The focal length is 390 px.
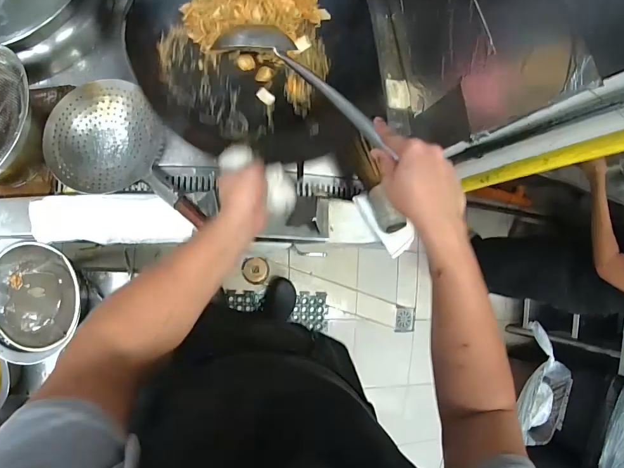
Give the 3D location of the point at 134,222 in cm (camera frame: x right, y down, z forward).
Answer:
(-31.4, -2.7, 64.9)

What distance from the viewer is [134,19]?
0.56 m

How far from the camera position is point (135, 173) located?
2.216 feet

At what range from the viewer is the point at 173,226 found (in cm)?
69.1

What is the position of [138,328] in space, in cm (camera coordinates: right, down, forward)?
(-17.4, 9.4, 35.7)

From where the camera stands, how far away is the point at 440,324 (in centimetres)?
42.2

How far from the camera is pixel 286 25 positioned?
64.8 centimetres

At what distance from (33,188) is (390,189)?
0.67 meters

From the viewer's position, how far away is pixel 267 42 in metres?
0.56

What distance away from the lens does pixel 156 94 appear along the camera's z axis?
556mm

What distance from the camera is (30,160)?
0.56 meters

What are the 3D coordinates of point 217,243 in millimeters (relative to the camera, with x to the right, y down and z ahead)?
(-113, 11, 461)

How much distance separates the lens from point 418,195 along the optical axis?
1.306 ft
